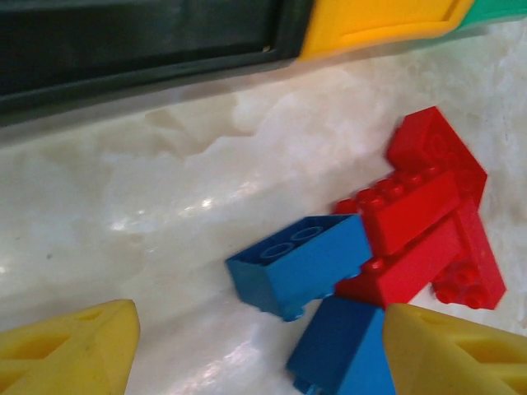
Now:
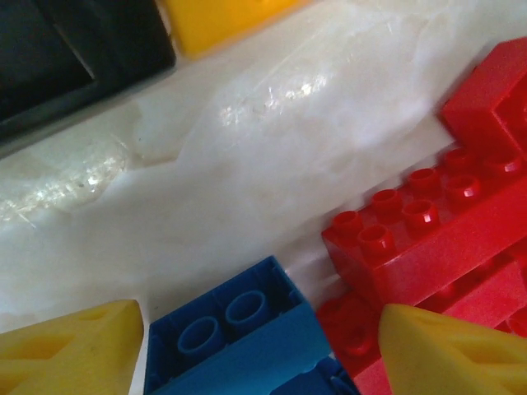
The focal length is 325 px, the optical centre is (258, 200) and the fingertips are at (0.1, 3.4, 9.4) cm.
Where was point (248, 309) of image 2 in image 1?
[308, 234]
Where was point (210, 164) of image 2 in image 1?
[273, 142]
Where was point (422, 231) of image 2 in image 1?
[396, 198]
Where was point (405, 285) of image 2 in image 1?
[390, 231]
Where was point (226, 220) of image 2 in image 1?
[281, 184]
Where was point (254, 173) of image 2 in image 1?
[297, 154]
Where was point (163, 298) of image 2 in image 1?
[237, 238]
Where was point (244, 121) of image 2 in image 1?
[294, 119]
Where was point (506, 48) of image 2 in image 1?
[412, 117]
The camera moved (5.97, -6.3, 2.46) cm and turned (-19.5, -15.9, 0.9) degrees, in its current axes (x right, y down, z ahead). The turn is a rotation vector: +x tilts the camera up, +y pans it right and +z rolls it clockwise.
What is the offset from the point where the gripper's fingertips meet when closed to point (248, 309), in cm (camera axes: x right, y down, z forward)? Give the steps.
In image 1: (308, 234)
Lens distortion: small
Corrected for the turn = (308, 234) rotated by (19.5, 15.9, -0.9) degrees = (410, 117)
Parallax in y = 117 − 309 = -192 px
Pixels from centre = 117 − 200 = -83 px
Depth = (focal length × move down − pixels from centre × move ahead) ÷ parallax = (325 × (-6.3) − (-83) × 2.46) ÷ (-192) = (-2047.5 − (-204.18)) ÷ (-192) = -1843.32 ÷ (-192) = 9.6 cm
Right of the camera = (x − centre x) × depth ÷ focal length = (248 − 258) × 9.6 ÷ 325 = -0.3 cm
Down from the camera = (y − centre y) × depth ÷ focal length = (309 − 200) × 9.6 ÷ 325 = 3.2 cm
Offset = (right, down, depth) − fingertips = (-0.3, 3.2, 9.6) − (0.1, 3.4, 9.4) = (-0.4, -0.2, 0.2) cm
Would closing now pinch that exact spot? yes
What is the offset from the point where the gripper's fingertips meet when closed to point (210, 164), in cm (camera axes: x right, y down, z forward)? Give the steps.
In image 1: (273, 142)
Lens distortion: small
Corrected for the turn = (273, 142) rotated by (19.5, 15.9, -0.9) degrees = (375, 6)
Parallax in x = 375 − 210 = 165 px
Pixels from centre = 375 − 258 = 117 px
Depth = (focal length × move right − pixels from centre × move ahead) ÷ parallax = (325 × 5.97 − 117 × 2.46) ÷ 165 = (1940.25 − 287.82) ÷ 165 = 1652.43 ÷ 165 = 10.0 cm
Right of the camera = (x − centre x) × depth ÷ focal length = (210 − 258) × 10.0 ÷ 325 = -1.5 cm
Down from the camera = (y − centre y) × depth ÷ focal length = (164 − 200) × 10.0 ÷ 325 = -1.1 cm
Offset = (right, down, depth) − fingertips = (-1.5, -1.1, 10.0) − (0.1, 3.4, 9.4) = (-1.6, -4.5, 0.6) cm
Would closing now pinch that exact spot? no
